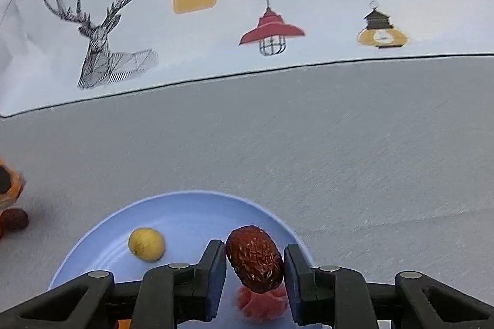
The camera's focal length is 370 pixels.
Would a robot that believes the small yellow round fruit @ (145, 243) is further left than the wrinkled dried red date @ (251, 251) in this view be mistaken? no
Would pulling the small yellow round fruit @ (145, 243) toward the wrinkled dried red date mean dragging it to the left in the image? no
